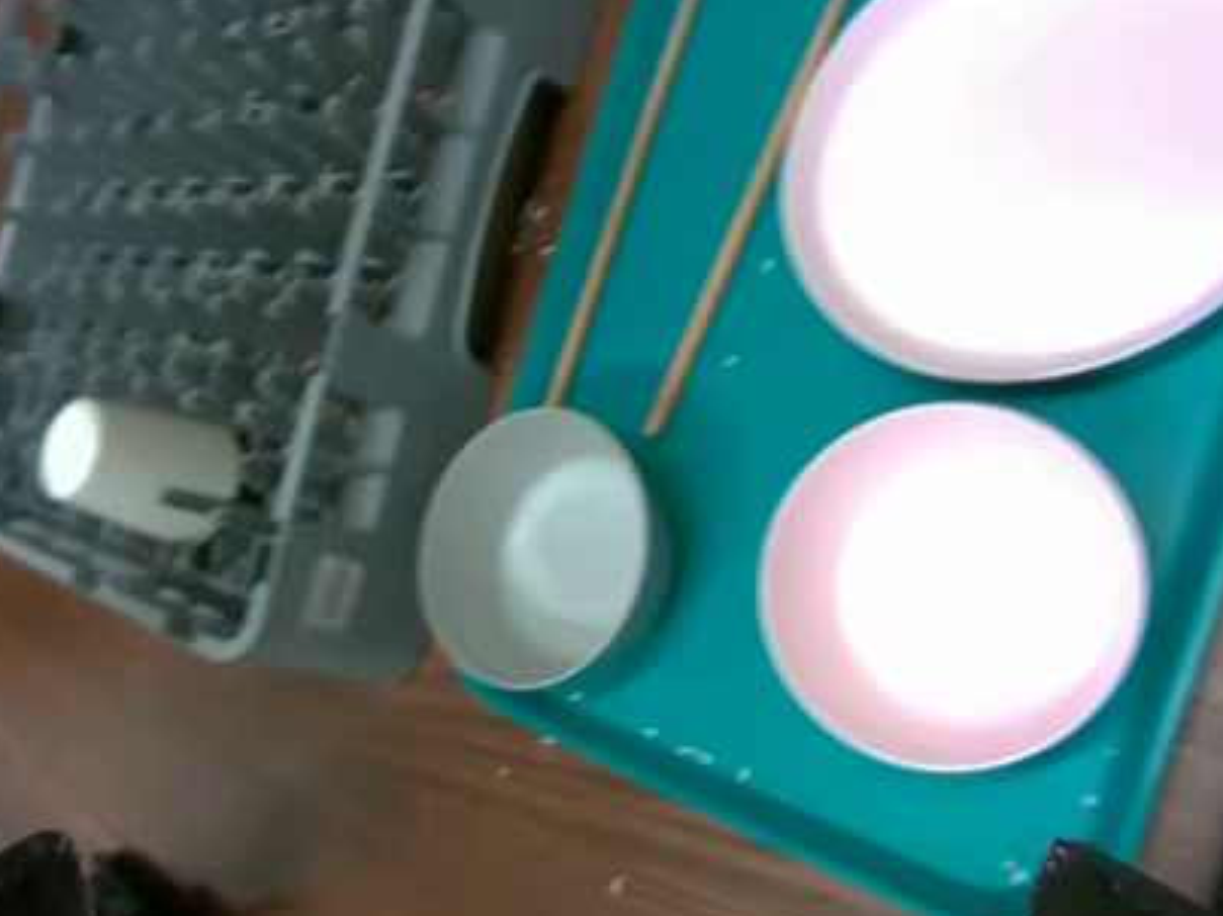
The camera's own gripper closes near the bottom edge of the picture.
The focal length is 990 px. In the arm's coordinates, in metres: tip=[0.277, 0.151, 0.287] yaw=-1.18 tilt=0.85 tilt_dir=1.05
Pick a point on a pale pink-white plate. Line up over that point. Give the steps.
Pale pink-white plate: at (957, 553)
Where the gripper would land: (1050, 780)
Gap right in the picture: about -0.020 m
Gap up in the picture: about 0.077 m
Picture right, in the arm's axes = (cos(yaw), sin(yaw)) = (cos(-1.18), sin(-1.18)) = (0.381, -0.925)
Picture up, in the arm's axes = (-sin(yaw), cos(yaw)) = (0.925, 0.381)
Move = gap right * picture right + gap up * picture up = -0.020 * (0.381, -0.925) + 0.077 * (0.925, 0.381) = (0.064, 0.048) m
Goal = tip + move = (0.277, 0.151) + (0.064, 0.048) = (0.341, 0.199) m
Length of the move = sqrt(0.064^2 + 0.048^2) = 0.080 m
Lined up already (within 0.02 m)? 0.080 >= 0.02, so no
